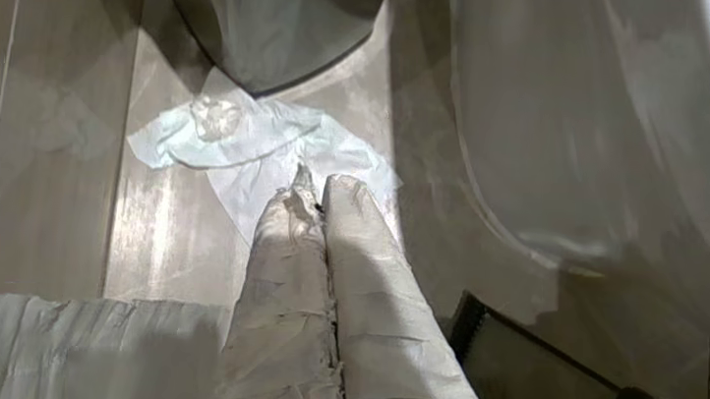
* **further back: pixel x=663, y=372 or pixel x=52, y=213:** Pixel x=663, y=372
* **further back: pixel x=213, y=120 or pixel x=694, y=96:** Pixel x=213, y=120
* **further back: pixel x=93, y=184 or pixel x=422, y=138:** Pixel x=422, y=138
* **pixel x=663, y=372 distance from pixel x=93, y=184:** 0.57 m
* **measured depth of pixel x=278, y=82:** 0.66 m
